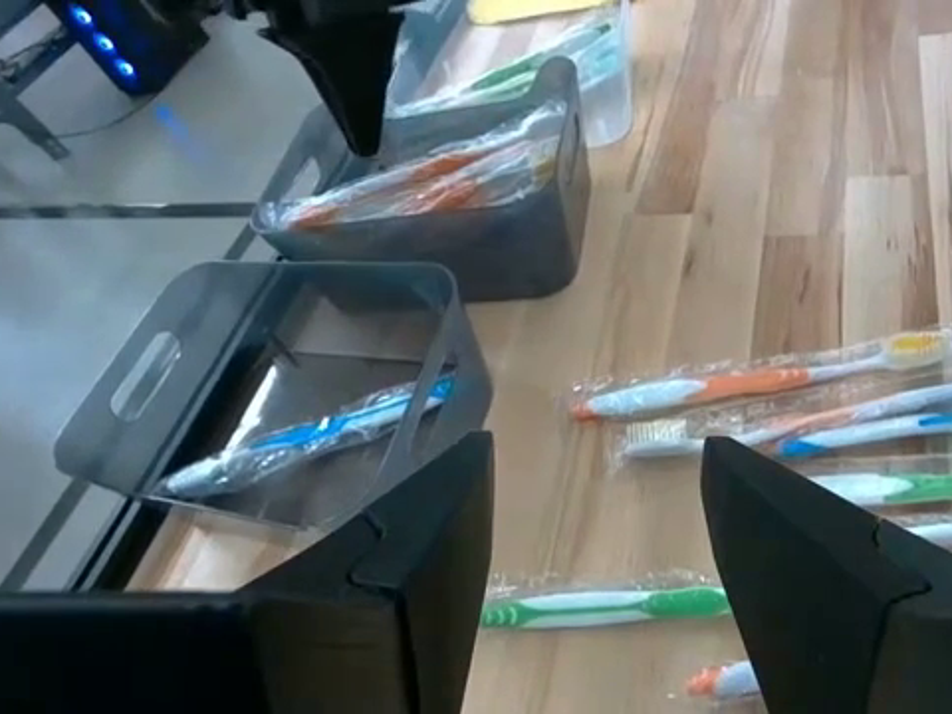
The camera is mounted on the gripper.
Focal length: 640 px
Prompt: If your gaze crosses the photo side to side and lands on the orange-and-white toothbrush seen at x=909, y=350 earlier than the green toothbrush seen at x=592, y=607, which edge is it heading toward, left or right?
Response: left

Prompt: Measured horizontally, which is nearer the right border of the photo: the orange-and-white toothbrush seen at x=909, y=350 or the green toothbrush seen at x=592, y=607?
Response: the orange-and-white toothbrush

